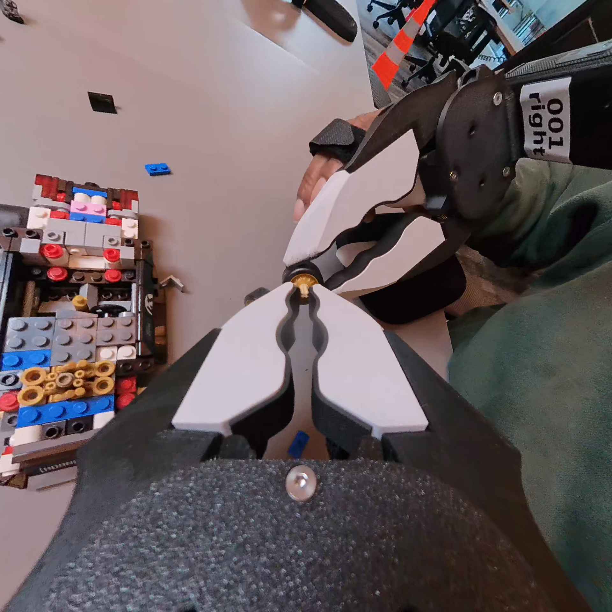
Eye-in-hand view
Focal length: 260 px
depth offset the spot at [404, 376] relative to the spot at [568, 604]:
3.7 cm
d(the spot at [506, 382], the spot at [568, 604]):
22.0 cm
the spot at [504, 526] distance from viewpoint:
4.7 cm
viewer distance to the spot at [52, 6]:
22.0 cm
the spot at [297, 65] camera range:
37.8 cm
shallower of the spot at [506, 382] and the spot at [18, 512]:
the spot at [18, 512]
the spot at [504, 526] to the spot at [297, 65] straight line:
51.8 cm
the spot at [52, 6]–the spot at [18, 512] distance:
37.4 cm
